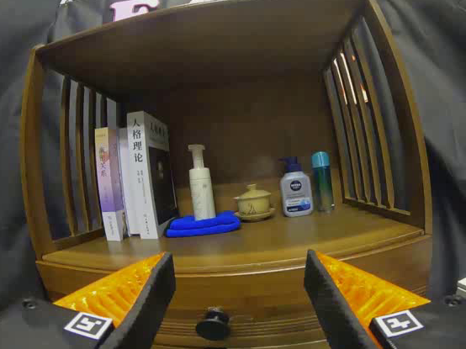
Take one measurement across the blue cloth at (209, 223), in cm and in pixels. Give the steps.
Actual size ≈ 13.1 cm
Opposite edges: (167, 229), (239, 219)
Size in the image = √((239 − 167)² + (229 − 219)²) = 73 px
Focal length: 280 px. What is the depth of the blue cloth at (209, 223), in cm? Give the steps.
Depth = focal length × actual size / size in the image = 280 × 13.1 / 73 = 50.2 cm
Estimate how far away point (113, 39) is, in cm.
37.1
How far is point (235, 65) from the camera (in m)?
0.555
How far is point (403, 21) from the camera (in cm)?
110.5
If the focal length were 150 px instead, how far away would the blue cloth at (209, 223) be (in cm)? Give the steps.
Depth = focal length × actual size / size in the image = 150 × 13.1 / 73 = 26.9 cm
